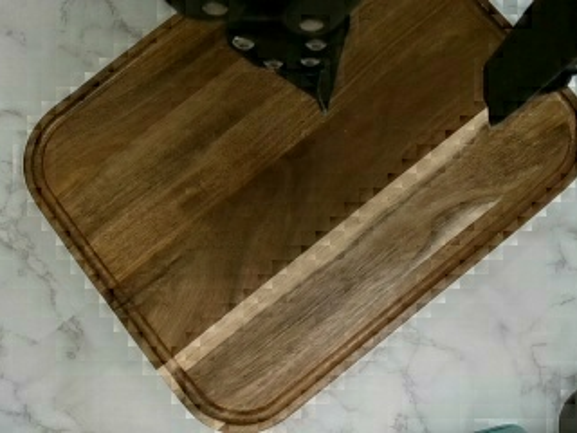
<question>How far is the wooden cutting board @ column 273, row 235 located from pixel column 192, row 383? Answer in inches. No need to be exact.</question>
<answer>About 5 inches</answer>
<question>Depth reading at the wooden cutting board @ column 273, row 235? Answer in inches. No need to be exact.</question>
<answer>About 17 inches</answer>
<question>Less than 8.5 inches from the camera: is that where pixel column 168, row 199 is?</question>
<answer>No</answer>
<question>Pixel column 193, row 383 from pixel column 35, row 172, distance? Answer in inches. No need to be exact.</question>
<answer>About 9 inches</answer>
<question>Find the real distance, not the image one, between pixel column 145, row 172 and pixel column 282, row 123. Answer in inches. No need to be exact.</question>
<answer>About 5 inches</answer>
